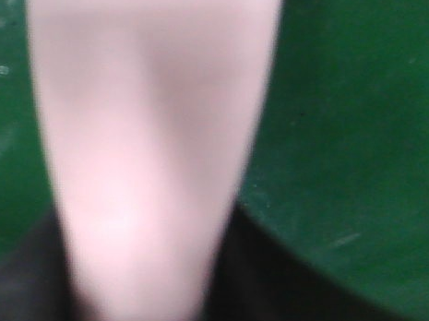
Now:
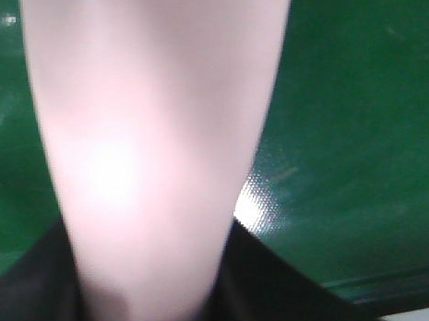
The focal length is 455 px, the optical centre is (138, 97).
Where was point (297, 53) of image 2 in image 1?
[375, 118]
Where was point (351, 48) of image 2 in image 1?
[428, 118]
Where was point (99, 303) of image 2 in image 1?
moved
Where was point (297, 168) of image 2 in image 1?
[359, 234]
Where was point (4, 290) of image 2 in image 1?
on the gripper
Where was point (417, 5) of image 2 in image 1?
out of view
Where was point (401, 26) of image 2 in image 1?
out of view
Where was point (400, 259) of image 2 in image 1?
out of view
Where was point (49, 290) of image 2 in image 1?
on the gripper
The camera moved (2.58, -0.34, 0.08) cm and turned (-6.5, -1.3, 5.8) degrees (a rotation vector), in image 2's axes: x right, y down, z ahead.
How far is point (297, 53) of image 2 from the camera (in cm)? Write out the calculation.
Match in image 1: (375, 118)
Lens distortion: small
With the camera's turn undone = (375, 118) rotated by (6.5, 1.3, -5.8) degrees = (388, 41)
Shift in x = 388 − 297 = 91 px
Pixels from centre = 388 − 138 = 250 px
Depth = (focal length × move right − pixels from centre × move ahead) ÷ shift = (455 × 2.58 − 250 × 0.08) ÷ 91 = (1173.9 − 20) ÷ 91 = 1153.9 ÷ 91 = 12.7 cm
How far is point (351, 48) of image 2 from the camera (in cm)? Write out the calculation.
Match in image 1: (428, 118)
Lens distortion: small
With the camera's turn undone = (428, 118) rotated by (6.5, 1.3, -5.8) degrees = (442, 36)
Shift in x = 442 − 351 = 91 px
Pixels from centre = 442 − 138 = 304 px
Depth = (focal length × move right − pixels from centre × move ahead) ÷ shift = (455 × 2.58 − 304 × 0.08) ÷ 91 = (1173.9 − 24.32) ÷ 91 = 1149.58 ÷ 91 = 12.6 cm
